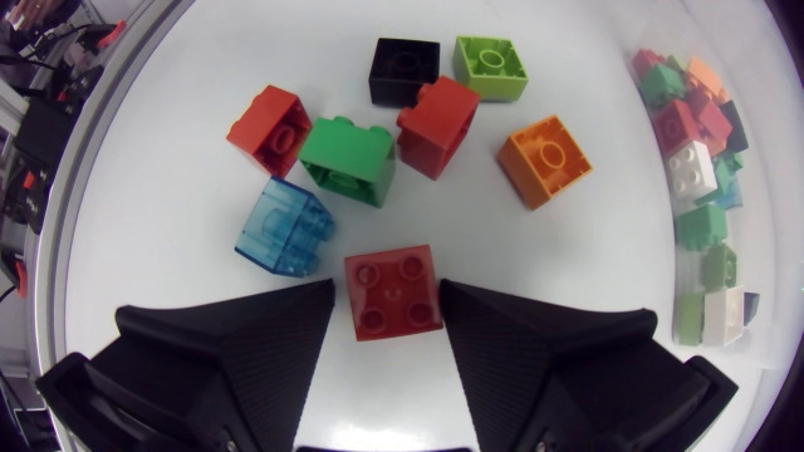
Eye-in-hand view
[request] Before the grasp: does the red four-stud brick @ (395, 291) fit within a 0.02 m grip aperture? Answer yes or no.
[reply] No.
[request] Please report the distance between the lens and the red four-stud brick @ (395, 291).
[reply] About 0.099 m from the camera.
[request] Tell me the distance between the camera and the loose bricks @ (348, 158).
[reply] Looks like 0.098 m.
